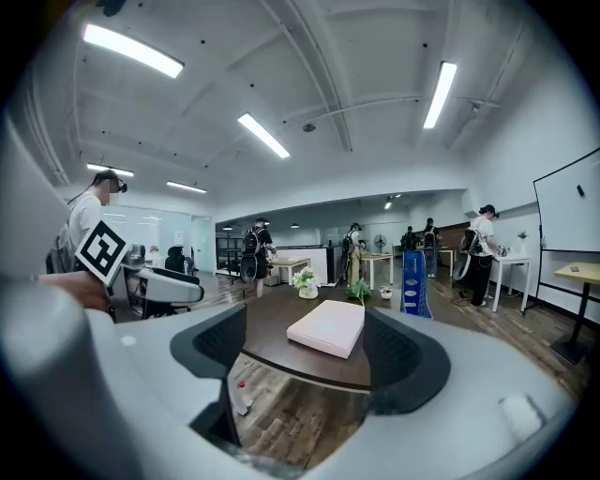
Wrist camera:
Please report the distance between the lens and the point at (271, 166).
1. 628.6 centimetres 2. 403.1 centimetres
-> 2.
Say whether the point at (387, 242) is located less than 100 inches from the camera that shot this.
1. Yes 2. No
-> 2.
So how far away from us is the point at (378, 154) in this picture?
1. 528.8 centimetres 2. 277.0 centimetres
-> 2.
